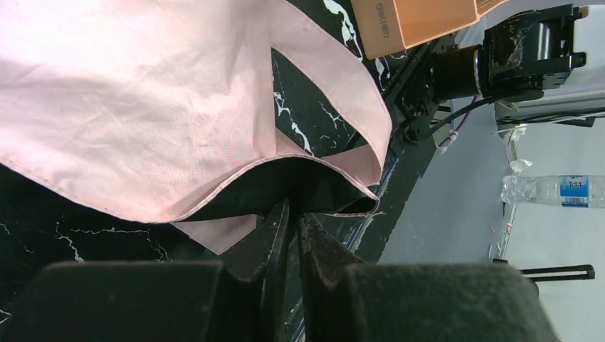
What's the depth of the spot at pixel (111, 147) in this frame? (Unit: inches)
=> 6.2 in
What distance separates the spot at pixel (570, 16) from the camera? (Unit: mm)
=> 295 mm
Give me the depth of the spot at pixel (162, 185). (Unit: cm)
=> 17.1 cm
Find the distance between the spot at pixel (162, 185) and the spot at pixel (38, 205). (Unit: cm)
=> 5.4 cm
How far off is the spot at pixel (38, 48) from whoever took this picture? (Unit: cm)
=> 13.5 cm
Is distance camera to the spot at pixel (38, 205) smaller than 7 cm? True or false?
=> false
